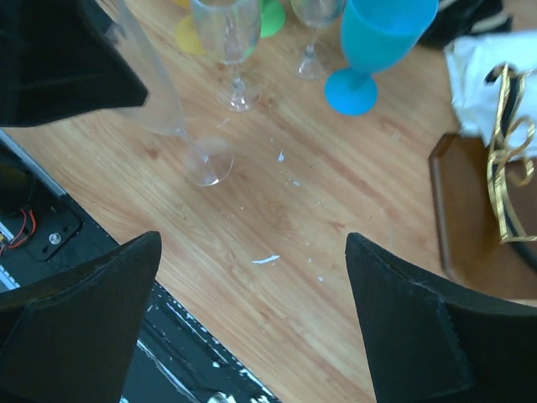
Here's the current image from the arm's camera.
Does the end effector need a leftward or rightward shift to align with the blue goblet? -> I'd say right.
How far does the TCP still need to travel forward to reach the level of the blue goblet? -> 22.6cm from the fingertips.
